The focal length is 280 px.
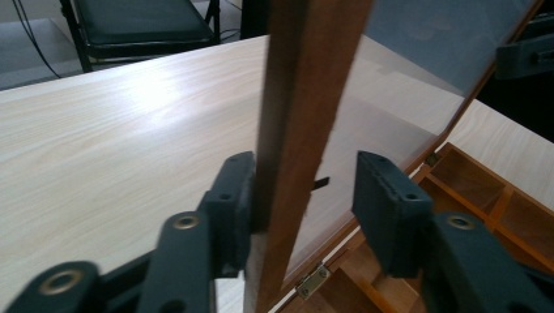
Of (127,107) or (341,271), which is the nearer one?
(341,271)

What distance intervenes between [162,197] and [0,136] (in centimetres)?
16.0

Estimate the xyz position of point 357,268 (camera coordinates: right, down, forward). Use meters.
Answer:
(0.065, 0.090, 0.228)

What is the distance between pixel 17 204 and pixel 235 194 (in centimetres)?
23.7

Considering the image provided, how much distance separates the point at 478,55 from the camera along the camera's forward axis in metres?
0.198

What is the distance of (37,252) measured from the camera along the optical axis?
19.6cm

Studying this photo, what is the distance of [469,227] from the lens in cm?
6.4

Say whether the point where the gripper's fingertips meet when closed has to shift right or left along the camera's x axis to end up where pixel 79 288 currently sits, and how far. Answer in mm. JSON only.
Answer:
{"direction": "left", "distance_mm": 47}

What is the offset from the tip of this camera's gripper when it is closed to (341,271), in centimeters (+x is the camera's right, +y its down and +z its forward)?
(3.2, 6.7, 7.0)

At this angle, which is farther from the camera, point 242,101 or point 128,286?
point 242,101

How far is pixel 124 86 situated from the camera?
331 millimetres

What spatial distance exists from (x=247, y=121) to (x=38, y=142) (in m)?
0.200

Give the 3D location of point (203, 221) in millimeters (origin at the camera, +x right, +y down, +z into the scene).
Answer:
(-18, 16, 69)

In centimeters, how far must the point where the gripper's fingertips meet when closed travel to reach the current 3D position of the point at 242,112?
24.0

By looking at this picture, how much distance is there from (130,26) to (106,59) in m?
0.129

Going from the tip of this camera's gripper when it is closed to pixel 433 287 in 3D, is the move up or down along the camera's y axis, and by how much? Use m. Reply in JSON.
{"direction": "down", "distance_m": 0.024}

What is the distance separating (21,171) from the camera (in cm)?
23.5

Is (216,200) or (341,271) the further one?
(341,271)

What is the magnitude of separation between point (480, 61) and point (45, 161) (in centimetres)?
36.2

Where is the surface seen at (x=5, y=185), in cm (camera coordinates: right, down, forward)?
(-21.6, 2.3, 22.4)

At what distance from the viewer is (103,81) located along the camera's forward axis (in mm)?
330

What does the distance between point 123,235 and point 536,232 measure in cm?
35.8

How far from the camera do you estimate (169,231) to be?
0.066m

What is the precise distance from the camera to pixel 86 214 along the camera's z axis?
0.221 meters

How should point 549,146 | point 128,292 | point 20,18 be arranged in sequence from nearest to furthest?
point 128,292 < point 549,146 < point 20,18

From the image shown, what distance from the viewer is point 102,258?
0.661 ft

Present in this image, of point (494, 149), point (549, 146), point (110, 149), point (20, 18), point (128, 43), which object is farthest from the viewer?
point (20, 18)
